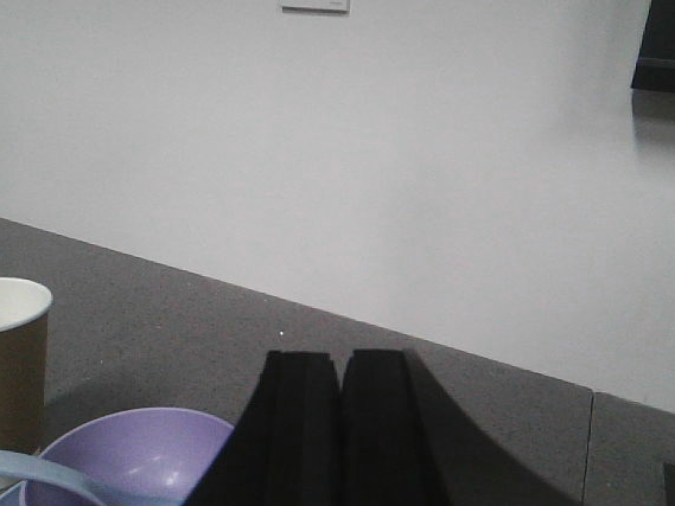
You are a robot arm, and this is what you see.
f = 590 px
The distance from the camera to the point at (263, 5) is 68.1 centimeters.
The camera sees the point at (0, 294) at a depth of 44.3 centimeters.
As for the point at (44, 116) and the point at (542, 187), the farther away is the point at (44, 116).
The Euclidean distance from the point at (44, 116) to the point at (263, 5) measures 41.1 centimeters.
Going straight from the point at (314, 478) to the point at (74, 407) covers 50.4 centimeters.
